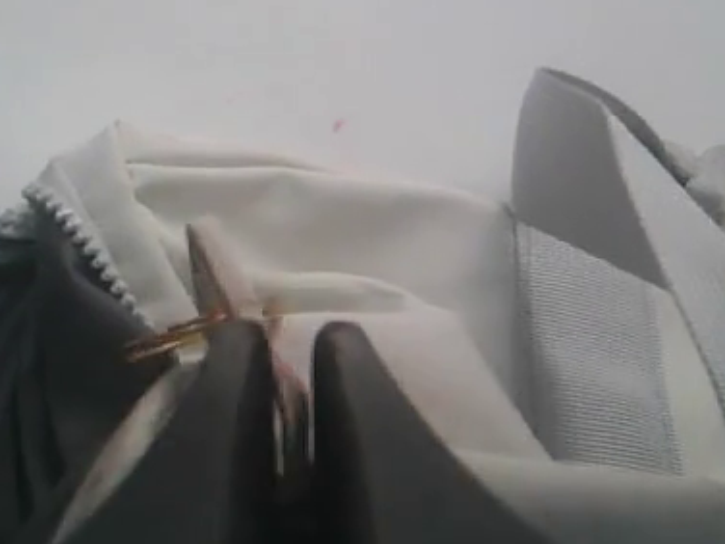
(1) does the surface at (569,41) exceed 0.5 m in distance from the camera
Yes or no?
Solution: No
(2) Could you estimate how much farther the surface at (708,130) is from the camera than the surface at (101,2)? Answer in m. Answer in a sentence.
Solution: How much farther the surface at (708,130) is than the surface at (101,2) from the camera: 0.078 m.
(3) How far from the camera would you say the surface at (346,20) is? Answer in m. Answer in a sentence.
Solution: Judging by eye, the surface at (346,20) is 0.278 m from the camera.
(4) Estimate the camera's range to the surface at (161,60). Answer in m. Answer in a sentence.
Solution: Looking through the camera, the surface at (161,60) is about 0.245 m away.
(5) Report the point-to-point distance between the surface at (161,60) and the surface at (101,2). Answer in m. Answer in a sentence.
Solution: The distance separating the surface at (161,60) and the surface at (101,2) is roughly 0.023 m.
